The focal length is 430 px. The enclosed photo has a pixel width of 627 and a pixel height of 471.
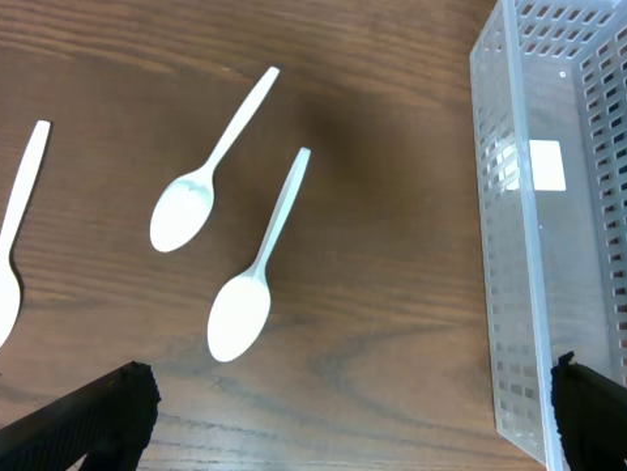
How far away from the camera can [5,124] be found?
12.79 inches

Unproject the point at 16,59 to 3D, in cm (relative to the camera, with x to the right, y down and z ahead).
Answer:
(-22.2, -13.2, 33.6)

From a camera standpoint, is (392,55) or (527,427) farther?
(392,55)

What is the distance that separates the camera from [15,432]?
0.218ft

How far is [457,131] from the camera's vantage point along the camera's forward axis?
13.81 inches

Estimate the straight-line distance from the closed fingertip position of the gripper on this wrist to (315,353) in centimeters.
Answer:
21.5

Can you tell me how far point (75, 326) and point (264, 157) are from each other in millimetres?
175

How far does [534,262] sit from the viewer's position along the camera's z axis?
24.2 cm

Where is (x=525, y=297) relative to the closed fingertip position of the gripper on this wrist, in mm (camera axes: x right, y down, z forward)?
(123, 5, 156)

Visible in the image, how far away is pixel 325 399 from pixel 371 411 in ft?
0.111

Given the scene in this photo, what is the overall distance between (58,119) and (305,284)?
0.219 m

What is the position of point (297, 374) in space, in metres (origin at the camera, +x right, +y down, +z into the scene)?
(-0.011, 0.098, 0.300)

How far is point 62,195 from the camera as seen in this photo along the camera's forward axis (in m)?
0.316

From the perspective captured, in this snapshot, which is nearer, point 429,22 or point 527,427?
point 527,427

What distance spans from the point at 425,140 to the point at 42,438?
32.9cm

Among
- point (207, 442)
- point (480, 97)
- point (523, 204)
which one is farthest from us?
point (480, 97)

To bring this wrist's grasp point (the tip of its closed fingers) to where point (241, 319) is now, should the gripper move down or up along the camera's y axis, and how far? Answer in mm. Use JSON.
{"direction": "down", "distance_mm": 25}

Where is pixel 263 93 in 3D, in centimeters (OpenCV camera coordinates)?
(-4.0, -11.3, 34.4)

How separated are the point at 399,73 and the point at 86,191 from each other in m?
0.262

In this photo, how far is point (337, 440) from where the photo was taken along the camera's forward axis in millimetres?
293

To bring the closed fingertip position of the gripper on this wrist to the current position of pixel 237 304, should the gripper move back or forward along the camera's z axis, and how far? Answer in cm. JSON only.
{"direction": "forward", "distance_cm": 20.8}

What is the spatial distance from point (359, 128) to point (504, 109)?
0.368 feet

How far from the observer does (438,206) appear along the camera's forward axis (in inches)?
13.18

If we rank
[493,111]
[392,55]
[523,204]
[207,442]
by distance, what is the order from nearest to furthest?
[523,204] < [207,442] < [493,111] < [392,55]

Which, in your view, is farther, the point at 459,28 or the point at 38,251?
the point at 459,28

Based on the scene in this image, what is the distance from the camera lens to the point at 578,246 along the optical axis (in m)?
0.335

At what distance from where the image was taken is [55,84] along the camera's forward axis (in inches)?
13.16
